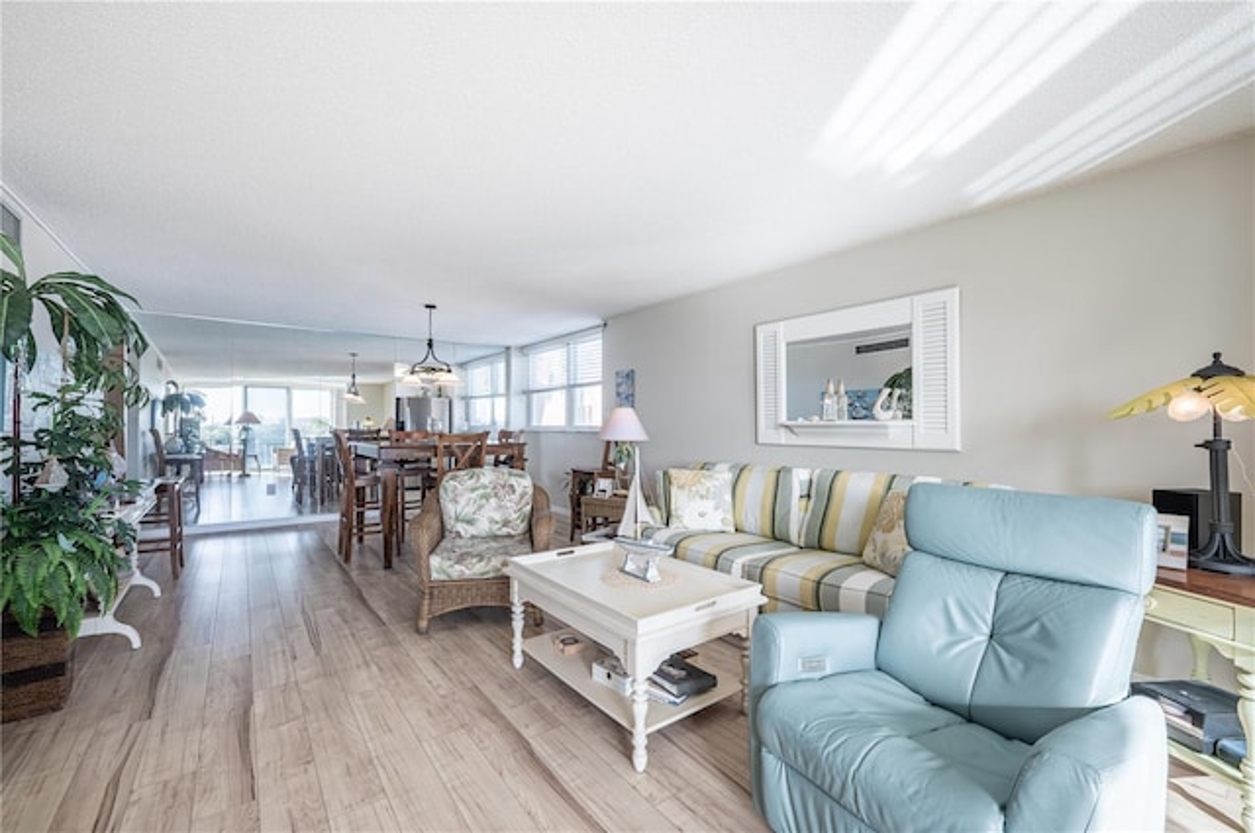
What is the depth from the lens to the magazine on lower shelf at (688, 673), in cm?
206.0
